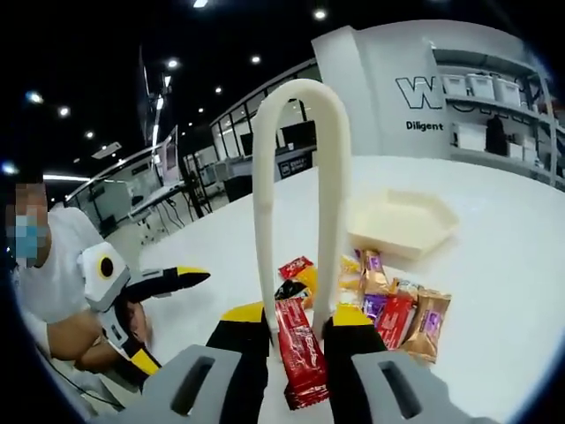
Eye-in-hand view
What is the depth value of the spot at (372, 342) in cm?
6.5 cm or so.

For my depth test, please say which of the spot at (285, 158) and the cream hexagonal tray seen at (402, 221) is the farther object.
The spot at (285, 158) is deeper.

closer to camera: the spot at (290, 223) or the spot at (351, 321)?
Pretty sure it's the spot at (351, 321).

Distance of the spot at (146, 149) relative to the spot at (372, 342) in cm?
My estimate is 607.1 cm.

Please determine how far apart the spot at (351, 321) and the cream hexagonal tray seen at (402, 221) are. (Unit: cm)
28.7 cm or so.

